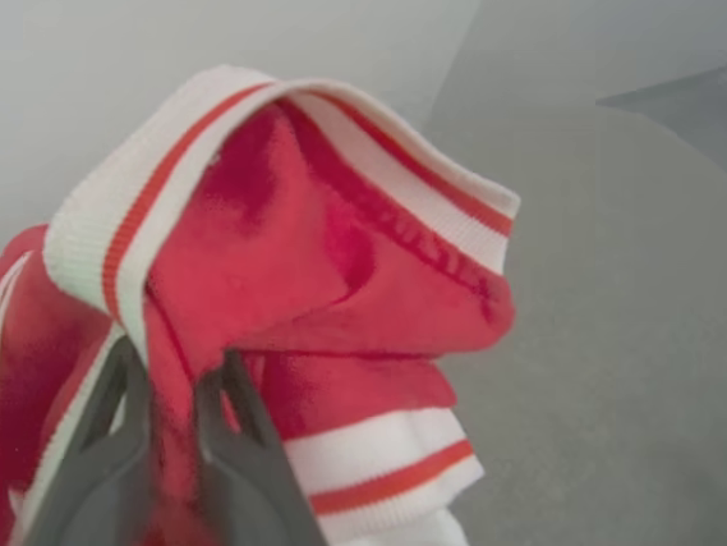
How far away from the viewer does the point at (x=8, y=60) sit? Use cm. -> 41.9 centimeters or so.
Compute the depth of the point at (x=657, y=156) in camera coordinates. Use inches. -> Roughly 25.9 inches from the viewpoint.
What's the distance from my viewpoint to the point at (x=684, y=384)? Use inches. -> That's 19.0 inches.
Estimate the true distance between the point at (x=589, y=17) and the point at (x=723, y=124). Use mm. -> Around 596 millimeters, point to point.
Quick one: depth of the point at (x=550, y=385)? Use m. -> Depth: 0.447 meters.
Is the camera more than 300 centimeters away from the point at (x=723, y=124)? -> nope
